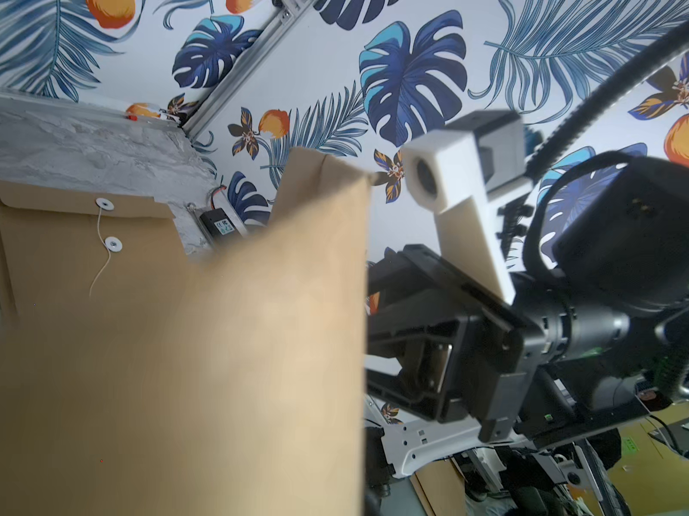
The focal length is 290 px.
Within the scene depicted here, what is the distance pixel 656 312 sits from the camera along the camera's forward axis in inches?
7.08

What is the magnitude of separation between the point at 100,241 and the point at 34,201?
83 millimetres

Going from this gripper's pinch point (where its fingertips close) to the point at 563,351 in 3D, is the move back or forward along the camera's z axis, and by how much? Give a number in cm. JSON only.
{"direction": "forward", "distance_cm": 9.3}

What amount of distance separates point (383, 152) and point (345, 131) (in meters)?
0.10

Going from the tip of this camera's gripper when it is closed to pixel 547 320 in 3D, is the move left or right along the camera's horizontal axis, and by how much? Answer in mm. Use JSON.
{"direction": "right", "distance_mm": 126}

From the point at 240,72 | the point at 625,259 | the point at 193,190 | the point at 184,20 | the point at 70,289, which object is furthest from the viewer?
the point at 240,72

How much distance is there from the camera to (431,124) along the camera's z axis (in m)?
0.65

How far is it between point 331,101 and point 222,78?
30.2 centimetres

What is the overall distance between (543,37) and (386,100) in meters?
0.30

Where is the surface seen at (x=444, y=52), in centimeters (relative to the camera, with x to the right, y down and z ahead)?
(20.6, -40.6, 61.1)

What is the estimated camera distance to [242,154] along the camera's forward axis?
764mm

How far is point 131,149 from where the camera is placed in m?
0.52

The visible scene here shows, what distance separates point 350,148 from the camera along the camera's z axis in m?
0.70

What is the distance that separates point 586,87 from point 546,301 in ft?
1.98

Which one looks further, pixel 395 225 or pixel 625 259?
pixel 395 225

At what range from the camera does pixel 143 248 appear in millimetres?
438

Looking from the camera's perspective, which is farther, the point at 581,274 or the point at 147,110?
the point at 147,110

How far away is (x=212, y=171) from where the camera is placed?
797 millimetres

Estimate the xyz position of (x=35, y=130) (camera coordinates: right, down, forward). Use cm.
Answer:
(-46.2, -17.8, 38.0)

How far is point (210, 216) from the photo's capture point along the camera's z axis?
1.953 feet

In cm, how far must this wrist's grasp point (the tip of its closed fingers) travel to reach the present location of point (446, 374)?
10.2

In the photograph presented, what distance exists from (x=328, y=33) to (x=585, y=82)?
525 millimetres

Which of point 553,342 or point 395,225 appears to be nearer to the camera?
point 553,342

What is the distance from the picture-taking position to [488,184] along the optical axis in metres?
0.15

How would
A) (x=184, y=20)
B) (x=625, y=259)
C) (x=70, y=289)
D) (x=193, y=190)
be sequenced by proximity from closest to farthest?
1. (x=625, y=259)
2. (x=70, y=289)
3. (x=184, y=20)
4. (x=193, y=190)

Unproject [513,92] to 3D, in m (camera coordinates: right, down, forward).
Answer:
(0.335, -0.314, 0.603)

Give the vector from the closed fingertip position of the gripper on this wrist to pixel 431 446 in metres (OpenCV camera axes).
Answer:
(0.147, 0.239, 0.402)
